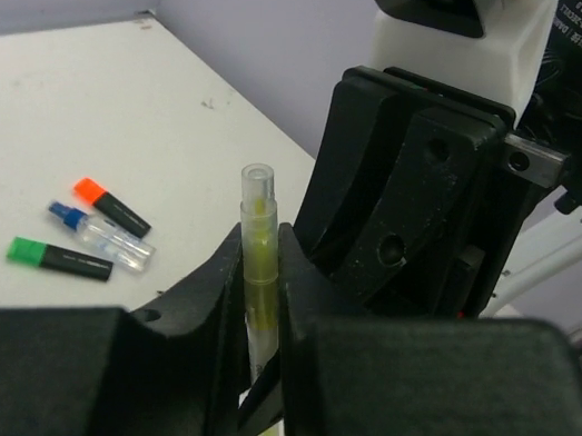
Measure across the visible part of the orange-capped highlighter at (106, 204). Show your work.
Real span ≈ 10.6 cm
Edge pixels: (78, 183), (146, 234)
Span in the image = √((146 − 78)² + (234 − 183)²) = 85 px
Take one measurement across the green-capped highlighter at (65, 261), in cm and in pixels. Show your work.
Real span ≈ 10.4 cm
Edge pixels: (9, 247), (110, 273)
Span in the image = √((110 − 9)² + (273 − 247)²) = 104 px
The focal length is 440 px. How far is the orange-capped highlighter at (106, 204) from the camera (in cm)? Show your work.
Depth = focal length × real span ÷ span in the image = 440 × 10.6 ÷ 85 = 54.9 cm
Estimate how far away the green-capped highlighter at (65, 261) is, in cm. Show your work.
Depth = focal length × real span ÷ span in the image = 440 × 10.4 ÷ 104 = 44.0 cm
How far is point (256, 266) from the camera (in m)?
0.120
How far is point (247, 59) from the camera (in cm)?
88.5
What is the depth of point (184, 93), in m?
0.783
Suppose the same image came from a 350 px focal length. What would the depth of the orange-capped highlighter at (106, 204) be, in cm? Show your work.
Depth = focal length × real span ÷ span in the image = 350 × 10.6 ÷ 85 = 43.6 cm
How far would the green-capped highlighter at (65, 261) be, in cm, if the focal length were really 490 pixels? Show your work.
Depth = focal length × real span ÷ span in the image = 490 × 10.4 ÷ 104 = 49.0 cm
